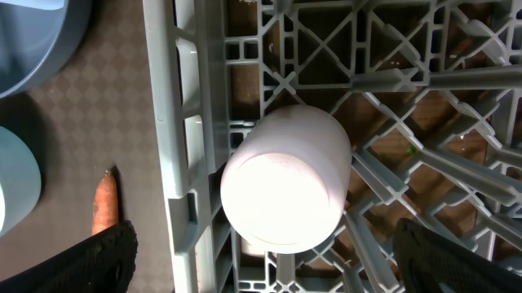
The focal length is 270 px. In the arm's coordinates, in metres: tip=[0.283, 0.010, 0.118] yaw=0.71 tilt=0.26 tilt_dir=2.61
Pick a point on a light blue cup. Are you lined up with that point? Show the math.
Light blue cup: pixel (20, 179)
Where the gripper would land: (263, 214)
Offset right in the picture ≈ -0.210 m
Offset up in the picture ≈ -0.017 m (as if seen from straight overhead; perspective puts the point's pixel above the landing spot)
Picture right, in the arm's axes = (cos(yaw), sin(yaw)) = (cos(0.71), sin(0.71)) = (0.758, 0.652)
Picture up, in the arm's axes = (-sin(yaw), cos(yaw)) = (-0.652, 0.758)
Move = offset right * picture right + offset up * picture up = -0.210 * (0.758, 0.652) + (-0.017) * (-0.652, 0.758) = (-0.148, -0.150) m
Target = tip + move = (0.283, 0.010) + (-0.148, -0.150) = (0.135, -0.140) m
Distance to move = sqrt((-0.148)^2 + (-0.150)^2) = 0.211 m
Lined up (within 0.02 m)? 0.211 >= 0.02, so no
